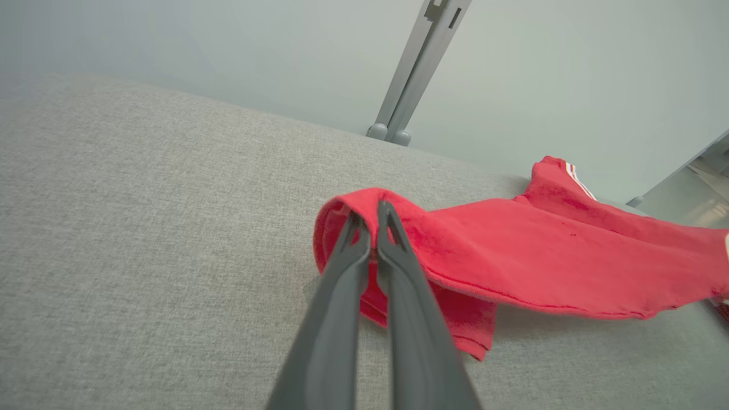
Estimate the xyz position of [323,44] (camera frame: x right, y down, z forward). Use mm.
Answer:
(-78, -274, 500)

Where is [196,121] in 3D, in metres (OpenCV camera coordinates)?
(-0.156, -0.066, 0.249)

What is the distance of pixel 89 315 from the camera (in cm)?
12.5

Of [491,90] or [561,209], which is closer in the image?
[561,209]

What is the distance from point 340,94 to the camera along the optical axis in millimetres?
572

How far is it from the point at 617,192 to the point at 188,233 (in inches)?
47.95

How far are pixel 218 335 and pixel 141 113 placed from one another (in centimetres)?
21.1

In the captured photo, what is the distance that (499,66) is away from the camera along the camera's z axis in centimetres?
56.4

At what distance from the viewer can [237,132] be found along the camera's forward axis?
256 mm

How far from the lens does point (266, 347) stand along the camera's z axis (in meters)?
0.142

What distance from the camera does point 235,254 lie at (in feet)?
0.558

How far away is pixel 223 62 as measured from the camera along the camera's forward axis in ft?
1.643

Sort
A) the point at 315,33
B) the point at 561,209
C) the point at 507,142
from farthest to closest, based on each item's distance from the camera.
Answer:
1. the point at 507,142
2. the point at 315,33
3. the point at 561,209

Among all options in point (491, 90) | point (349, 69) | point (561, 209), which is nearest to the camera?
point (561, 209)

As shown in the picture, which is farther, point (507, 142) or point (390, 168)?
point (507, 142)

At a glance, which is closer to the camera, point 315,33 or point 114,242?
point 114,242

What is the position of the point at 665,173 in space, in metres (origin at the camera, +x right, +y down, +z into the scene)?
(0.987, -0.066, 0.865)

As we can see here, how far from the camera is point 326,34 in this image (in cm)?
48.9

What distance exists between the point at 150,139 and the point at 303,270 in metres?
0.165

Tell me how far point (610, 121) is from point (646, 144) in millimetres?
203

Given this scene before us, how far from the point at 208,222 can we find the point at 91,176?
0.281 feet

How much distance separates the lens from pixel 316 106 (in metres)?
0.583

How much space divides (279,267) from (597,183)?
105.3 cm
